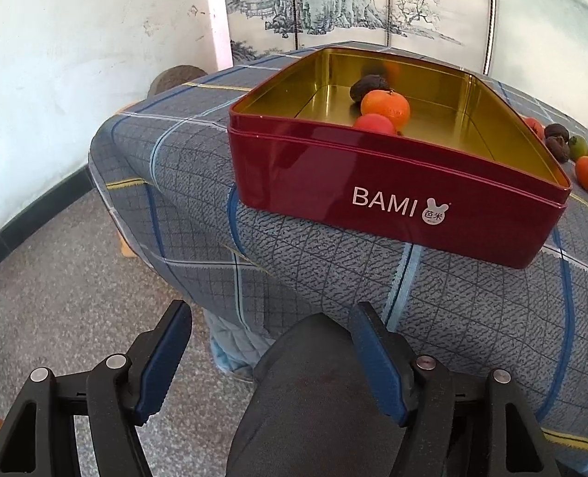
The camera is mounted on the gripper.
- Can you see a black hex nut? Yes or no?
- no
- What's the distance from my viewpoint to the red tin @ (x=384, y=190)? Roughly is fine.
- 116 millimeters
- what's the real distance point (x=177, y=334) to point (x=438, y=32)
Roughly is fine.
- 1235 millimeters
